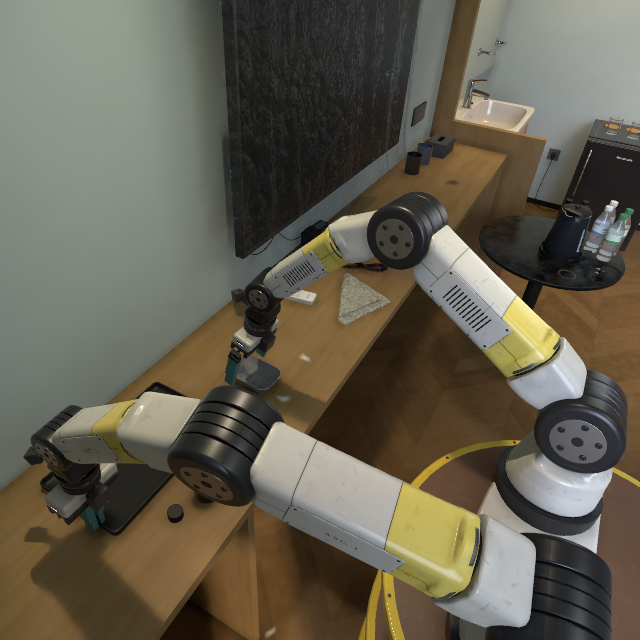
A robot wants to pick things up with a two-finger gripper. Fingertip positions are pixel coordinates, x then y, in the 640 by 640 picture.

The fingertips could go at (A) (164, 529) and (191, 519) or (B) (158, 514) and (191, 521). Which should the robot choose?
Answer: B

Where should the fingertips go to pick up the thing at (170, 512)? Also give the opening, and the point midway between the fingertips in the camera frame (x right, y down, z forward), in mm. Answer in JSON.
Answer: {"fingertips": [[162, 520], [189, 510]], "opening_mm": 51, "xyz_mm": [-278, 377, 961]}

